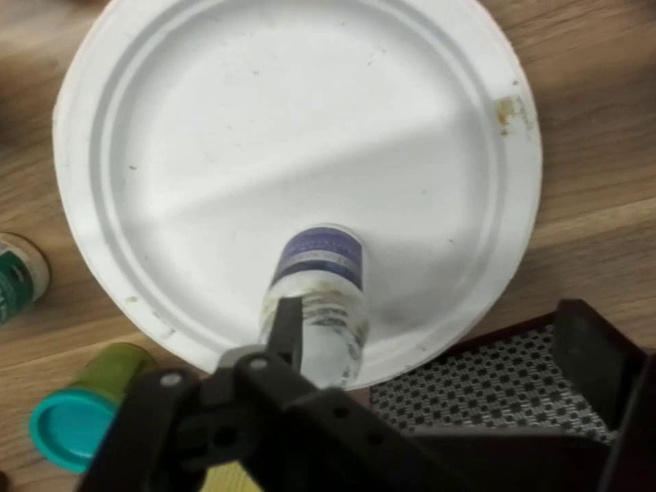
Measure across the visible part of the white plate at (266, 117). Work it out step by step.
True size ≈ 21.6 cm
Edge pixels: (61, 193), (538, 193)
Size in pixels = 538 - 61 = 477 px
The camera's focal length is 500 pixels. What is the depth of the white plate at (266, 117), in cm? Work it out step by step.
Distance from the camera = focal length × true size / size in pixels = 500 × 21.6 / 477 = 22.6 cm
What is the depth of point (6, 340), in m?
0.29
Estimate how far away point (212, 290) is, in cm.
26.7
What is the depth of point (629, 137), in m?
0.23
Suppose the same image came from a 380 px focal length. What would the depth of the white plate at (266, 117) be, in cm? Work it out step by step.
Distance from the camera = focal length × true size / size in pixels = 380 × 21.6 / 477 = 17.2 cm
